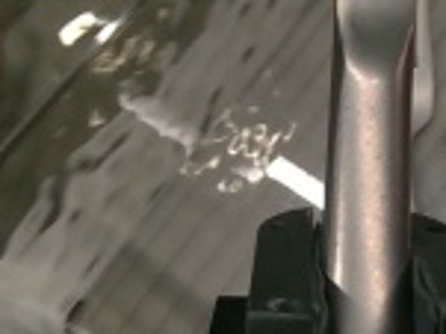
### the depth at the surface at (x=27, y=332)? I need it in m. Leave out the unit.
0.209

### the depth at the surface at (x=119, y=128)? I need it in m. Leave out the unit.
0.184

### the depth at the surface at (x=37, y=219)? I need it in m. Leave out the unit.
0.173

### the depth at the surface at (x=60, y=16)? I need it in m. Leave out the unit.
0.189

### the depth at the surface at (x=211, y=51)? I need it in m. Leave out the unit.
0.202

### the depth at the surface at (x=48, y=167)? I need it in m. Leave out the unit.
0.166

